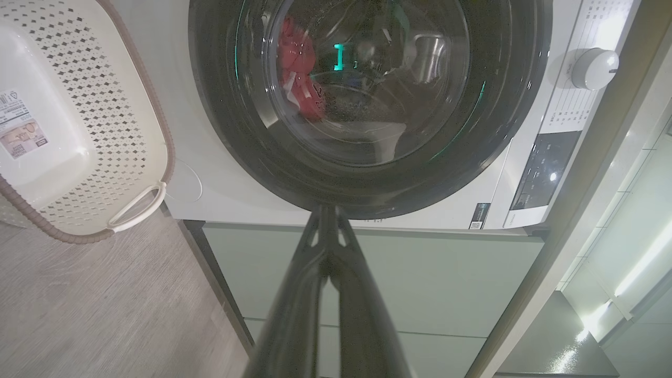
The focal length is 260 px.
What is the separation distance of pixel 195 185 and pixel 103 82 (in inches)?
8.86

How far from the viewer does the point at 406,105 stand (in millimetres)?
451

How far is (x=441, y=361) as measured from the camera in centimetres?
89.7

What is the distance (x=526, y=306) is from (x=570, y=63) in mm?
551

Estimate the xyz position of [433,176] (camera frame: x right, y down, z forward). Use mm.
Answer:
(171, -40, 451)

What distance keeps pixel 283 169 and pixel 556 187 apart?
1.736 feet

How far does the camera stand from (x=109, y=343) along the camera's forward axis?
1.659 ft

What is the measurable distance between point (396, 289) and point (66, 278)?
0.700m

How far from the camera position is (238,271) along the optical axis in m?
0.690

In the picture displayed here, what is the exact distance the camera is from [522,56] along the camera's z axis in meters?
0.313

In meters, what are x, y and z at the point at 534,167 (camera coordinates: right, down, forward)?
(0.370, -0.060, 0.472)

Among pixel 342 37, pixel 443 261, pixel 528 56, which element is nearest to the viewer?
pixel 528 56

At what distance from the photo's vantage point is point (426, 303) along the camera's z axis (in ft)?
2.362

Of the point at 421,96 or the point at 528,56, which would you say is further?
the point at 421,96

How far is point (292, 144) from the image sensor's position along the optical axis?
500mm

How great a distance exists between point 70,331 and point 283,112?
0.558 meters

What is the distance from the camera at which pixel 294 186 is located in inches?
19.10

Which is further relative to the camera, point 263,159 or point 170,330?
point 170,330

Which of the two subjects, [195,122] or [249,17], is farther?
[195,122]

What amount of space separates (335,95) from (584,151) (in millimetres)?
464

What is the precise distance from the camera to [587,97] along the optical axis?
1.313ft

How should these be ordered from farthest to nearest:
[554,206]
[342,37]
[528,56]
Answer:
[554,206], [342,37], [528,56]

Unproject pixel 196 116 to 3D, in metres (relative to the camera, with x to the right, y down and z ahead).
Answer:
(-0.248, -0.147, 0.453)
